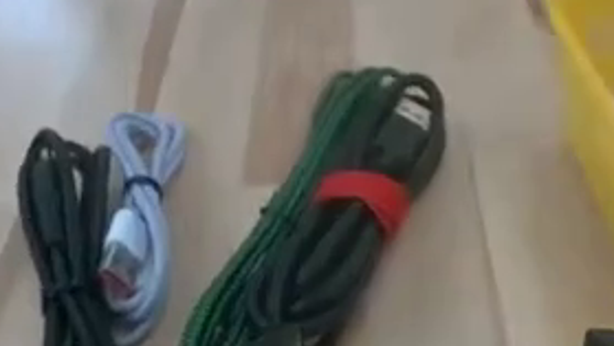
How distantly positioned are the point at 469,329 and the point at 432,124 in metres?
0.086

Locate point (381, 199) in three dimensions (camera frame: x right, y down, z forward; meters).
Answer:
(0.025, 0.009, 0.237)

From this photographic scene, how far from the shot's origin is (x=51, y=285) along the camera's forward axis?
23.6 cm

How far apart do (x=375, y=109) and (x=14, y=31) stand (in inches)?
8.87

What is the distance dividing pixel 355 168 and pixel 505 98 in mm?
92

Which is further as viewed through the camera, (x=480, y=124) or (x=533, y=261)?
(x=480, y=124)

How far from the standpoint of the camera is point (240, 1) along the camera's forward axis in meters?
0.396

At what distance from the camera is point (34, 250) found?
24.9 cm

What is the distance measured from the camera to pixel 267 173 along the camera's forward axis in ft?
0.948

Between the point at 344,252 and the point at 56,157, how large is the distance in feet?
0.383

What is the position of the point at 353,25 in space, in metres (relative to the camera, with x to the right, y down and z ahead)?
(0.024, -0.073, 0.363)

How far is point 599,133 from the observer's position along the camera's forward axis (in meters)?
0.224

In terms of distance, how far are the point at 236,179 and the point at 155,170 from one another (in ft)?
0.104

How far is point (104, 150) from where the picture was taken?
0.921 feet

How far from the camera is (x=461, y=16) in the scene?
35.8 centimetres

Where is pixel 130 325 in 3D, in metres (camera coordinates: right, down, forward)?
(-0.056, 0.049, 0.233)

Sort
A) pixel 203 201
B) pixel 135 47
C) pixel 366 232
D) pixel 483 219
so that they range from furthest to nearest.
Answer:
1. pixel 135 47
2. pixel 203 201
3. pixel 483 219
4. pixel 366 232

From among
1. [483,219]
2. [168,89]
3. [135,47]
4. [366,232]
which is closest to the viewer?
[366,232]

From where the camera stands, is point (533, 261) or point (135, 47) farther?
point (135, 47)

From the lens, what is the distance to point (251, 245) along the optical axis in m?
0.234

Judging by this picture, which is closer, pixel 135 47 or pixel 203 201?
pixel 203 201

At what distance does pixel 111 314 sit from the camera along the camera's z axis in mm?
230

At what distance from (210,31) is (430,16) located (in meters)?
0.111
